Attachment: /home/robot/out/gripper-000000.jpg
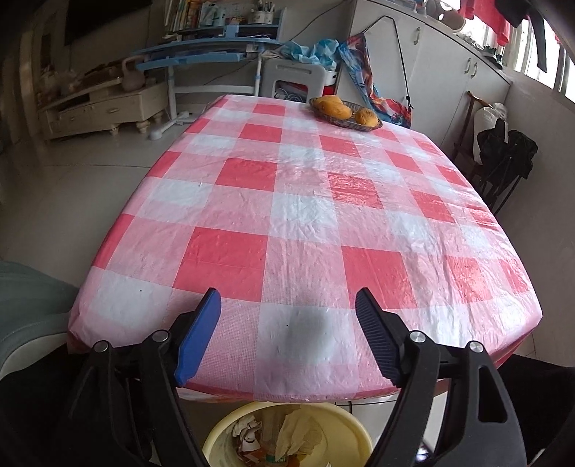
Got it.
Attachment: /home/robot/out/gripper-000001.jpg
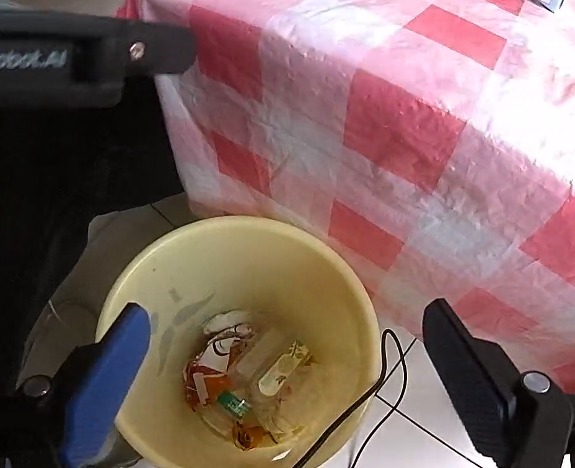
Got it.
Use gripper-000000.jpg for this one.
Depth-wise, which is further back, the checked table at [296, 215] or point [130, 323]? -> the checked table at [296, 215]
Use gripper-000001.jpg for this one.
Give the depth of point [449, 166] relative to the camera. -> 16.6 centimetres
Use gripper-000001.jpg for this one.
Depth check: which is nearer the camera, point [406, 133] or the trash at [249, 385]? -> point [406, 133]
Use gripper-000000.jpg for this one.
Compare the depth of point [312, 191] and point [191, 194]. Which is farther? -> point [312, 191]
